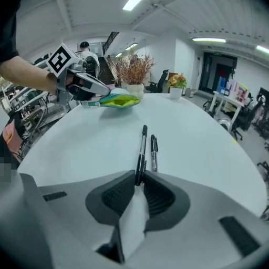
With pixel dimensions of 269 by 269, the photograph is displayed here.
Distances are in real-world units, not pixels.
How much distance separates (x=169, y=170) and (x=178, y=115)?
219mm

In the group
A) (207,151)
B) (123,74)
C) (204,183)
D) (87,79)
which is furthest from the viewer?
(123,74)

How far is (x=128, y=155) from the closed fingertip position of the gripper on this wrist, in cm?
4.8

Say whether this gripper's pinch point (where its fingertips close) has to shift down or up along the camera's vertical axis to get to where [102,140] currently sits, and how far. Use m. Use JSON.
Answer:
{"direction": "up", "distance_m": 0.038}

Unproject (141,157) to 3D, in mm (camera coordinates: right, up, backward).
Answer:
(11, -39, -137)

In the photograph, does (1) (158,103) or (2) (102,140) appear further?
(1) (158,103)

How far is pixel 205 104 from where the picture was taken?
2097mm

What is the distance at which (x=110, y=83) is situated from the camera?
4.803m

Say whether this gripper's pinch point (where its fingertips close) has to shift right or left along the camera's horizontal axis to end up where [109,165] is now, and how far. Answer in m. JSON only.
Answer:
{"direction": "left", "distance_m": 0.046}

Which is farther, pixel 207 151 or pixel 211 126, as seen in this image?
pixel 211 126

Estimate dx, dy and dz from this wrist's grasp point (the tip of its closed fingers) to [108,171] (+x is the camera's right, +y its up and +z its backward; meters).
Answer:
(-0.046, -0.013, -0.021)

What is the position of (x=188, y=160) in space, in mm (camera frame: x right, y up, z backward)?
(104, -50, -132)

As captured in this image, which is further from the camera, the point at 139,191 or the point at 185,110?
the point at 185,110

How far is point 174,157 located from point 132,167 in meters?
0.080

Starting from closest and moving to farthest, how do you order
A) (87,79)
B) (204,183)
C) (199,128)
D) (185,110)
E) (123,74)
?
(204,183), (87,79), (199,128), (185,110), (123,74)

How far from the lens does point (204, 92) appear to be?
314.2 cm

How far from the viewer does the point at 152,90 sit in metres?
2.611

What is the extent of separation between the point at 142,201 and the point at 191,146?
149 millimetres

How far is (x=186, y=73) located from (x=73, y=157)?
4267 mm

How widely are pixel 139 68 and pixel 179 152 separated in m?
0.385

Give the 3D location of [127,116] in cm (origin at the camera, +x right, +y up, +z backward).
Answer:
(-2.3, 6.4, -27.5)

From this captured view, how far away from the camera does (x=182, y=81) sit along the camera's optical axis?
1.104ft

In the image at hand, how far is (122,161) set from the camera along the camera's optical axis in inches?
5.65

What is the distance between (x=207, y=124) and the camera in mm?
211

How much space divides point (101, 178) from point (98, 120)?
0.199m

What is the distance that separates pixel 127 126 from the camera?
22.6 cm

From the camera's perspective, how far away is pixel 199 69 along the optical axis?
2.621 m
